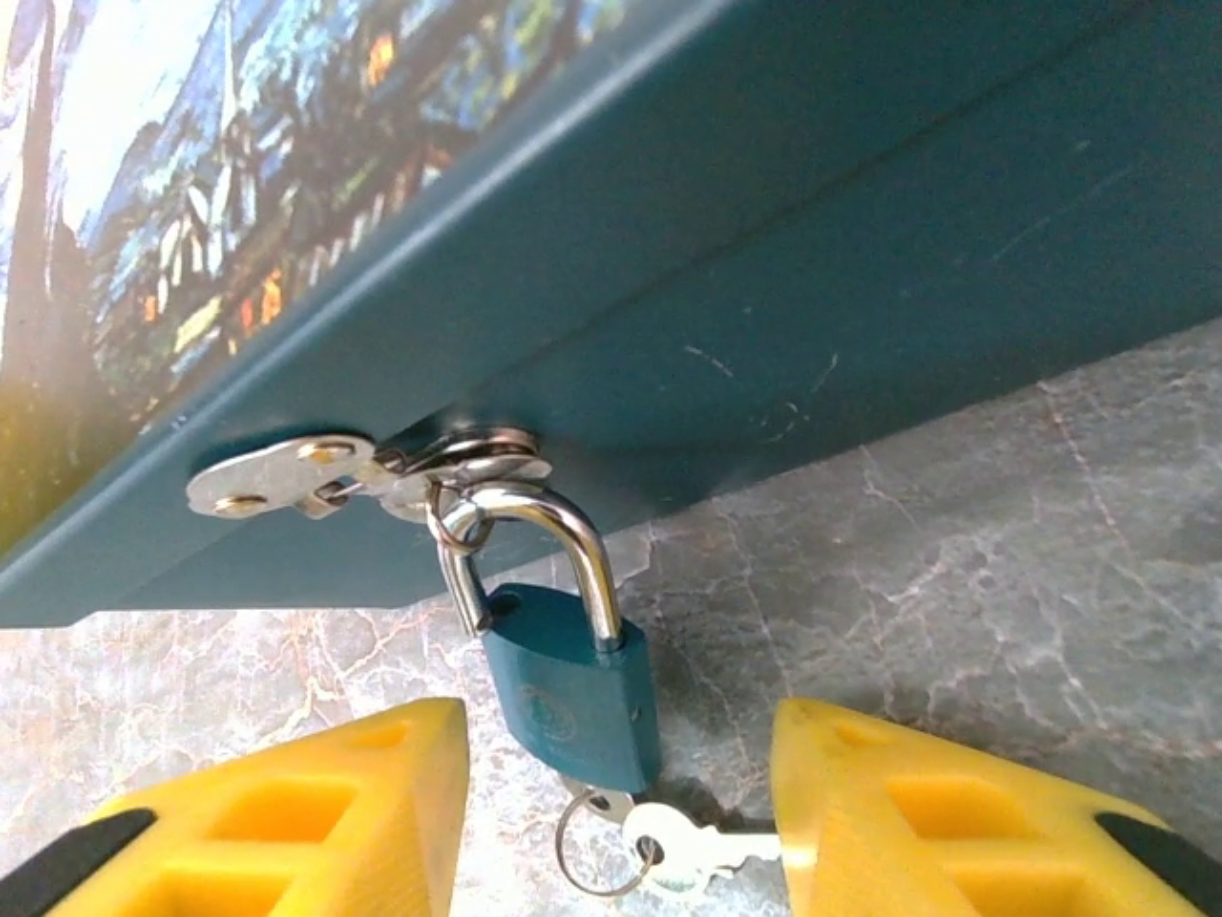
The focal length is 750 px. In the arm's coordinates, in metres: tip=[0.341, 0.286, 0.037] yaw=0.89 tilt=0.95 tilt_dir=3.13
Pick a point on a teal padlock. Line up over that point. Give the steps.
Teal padlock: at (569, 698)
Going straight down, the gripper lands at: (627, 732)
Offset right in the picture: about -0.005 m
Offset up in the picture: about 0.003 m
Picture right, in the arm's axes = (cos(yaw), sin(yaw)) = (cos(0.89), sin(0.89)) = (0.629, 0.777)
Picture up, in the arm's axes = (-sin(yaw), cos(yaw)) = (-0.777, 0.629)
Move = offset right * picture right + offset up * picture up = -0.005 * (0.629, 0.777) + 0.003 * (-0.777, 0.629) = (-0.005, -0.002) m
New position = tip + move = (0.341, 0.286) + (-0.005, -0.002) = (0.336, 0.284) m
Length of the move = sqrt((-0.005)^2 + (-0.002)^2) = 0.005 m
Lined up before moving (within 0.02 m)? 0.005 < 0.02, so yes
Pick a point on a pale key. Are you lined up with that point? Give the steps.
Pale key: at (703, 843)
Going straight down, the gripper lands at: (627, 732)
Offset right in the picture: about -0.003 m
Offset up in the picture: about -0.018 m
Picture right, in the arm's axes = (cos(yaw), sin(yaw)) = (cos(0.89), sin(0.89)) = (0.629, 0.777)
Picture up, in the arm's axes = (-sin(yaw), cos(yaw)) = (-0.777, 0.629)
Move = offset right * picture right + offset up * picture up = -0.003 * (0.629, 0.777) + (-0.018) * (-0.777, 0.629) = (0.012, -0.014) m
New position = tip + move = (0.341, 0.286) + (0.012, -0.014) = (0.353, 0.272) m
Length of the move = sqrt(0.012^2 + (-0.014)^2) = 0.018 m
Lined up (within 0.02 m)? 0.018 < 0.02, so yes
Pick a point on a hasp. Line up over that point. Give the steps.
Hasp: at (289, 480)
Going straight down, the gripper lands at: (627, 732)
Offset right in the picture: about -0.001 m
Offset up in the picture: about 0.025 m
Picture right, in the arm's axes = (cos(yaw), sin(yaw)) = (cos(0.89), sin(0.89)) = (0.629, 0.777)
Picture up, in the arm's axes = (-sin(yaw), cos(yaw)) = (-0.777, 0.629)
Move = offset right * picture right + offset up * picture up = -0.001 * (0.629, 0.777) + 0.025 * (-0.777, 0.629) = (-0.020, 0.015) m
New position = tip + move = (0.341, 0.286) + (-0.020, 0.015) = (0.321, 0.301) m
Length of the move = sqrt((-0.020)^2 + 0.015^2) = 0.025 m
Lined up before moving (within 0.02 m)? 0.025 >= 0.02, so no
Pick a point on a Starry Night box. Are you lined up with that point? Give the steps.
Starry Night box: at (802, 249)
Going straight down, the gripper lands at: (627, 732)
Offset right in the picture: about 0.043 m
Offset up in the picture: about 0.040 m
Picture right, in the arm's axes = (cos(yaw), sin(yaw)) = (cos(0.89), sin(0.89)) = (0.629, 0.777)
Picture up, in the arm's axes = (-sin(yaw), cos(yaw)) = (-0.777, 0.629)
Move = offset right * picture right + offset up * picture up = 0.043 * (0.629, 0.777) + 0.040 * (-0.777, 0.629) = (-0.004, 0.059) m
New position = tip + move = (0.341, 0.286) + (-0.004, 0.059) = (0.337, 0.345) m
Length of the move = sqrt((-0.004)^2 + 0.059^2) = 0.059 m
Lined up (within 0.02 m)? 0.059 >= 0.02, so no
